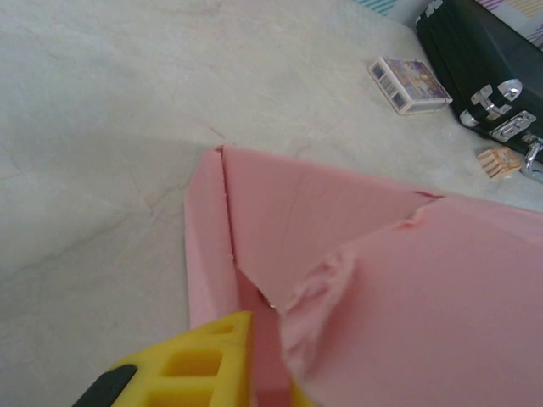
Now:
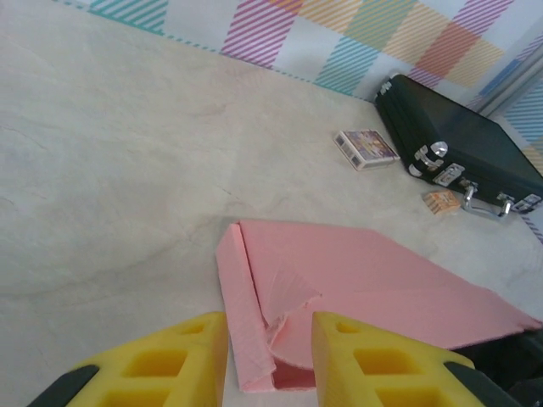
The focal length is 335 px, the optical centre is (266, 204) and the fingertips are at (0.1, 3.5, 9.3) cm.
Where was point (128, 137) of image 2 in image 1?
[52, 33]
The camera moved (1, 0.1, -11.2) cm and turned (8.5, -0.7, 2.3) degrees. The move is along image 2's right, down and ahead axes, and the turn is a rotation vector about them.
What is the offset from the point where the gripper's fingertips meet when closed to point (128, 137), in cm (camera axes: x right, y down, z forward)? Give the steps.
Same point in image 1: (52, 33)
Lens distortion: small
With the camera's turn undone = (52, 33) rotated by (-8.5, 0.7, -2.3) degrees = (65, 100)
Disparity in x = 65 - 128 = -63 px
Pixels from centre = 65 - 266 = -201 px
Depth = (focal length * move right - pixels from centre * move ahead) / disparity = (335 * 1 - (-201) * (-11.2)) / (-63) = (335 - 2251.2) / (-63) = -1916.2 / (-63) = 30.4 cm
Right of the camera = (x - centre x) * depth / focal length = (128 - 266) * 30.4 / 335 = -12.5 cm
Down from the camera = (y - centre y) * depth / focal length = (137 - 204) * 30.4 / 335 = -6.1 cm
From the fingertips = (right, down, depth) - fingertips = (-12.5, -6.1, 30.4) - (0.1, 3.5, 9.3) = (-12.6, -9.6, 21.1) cm
Would closing now pinch that exact spot? no
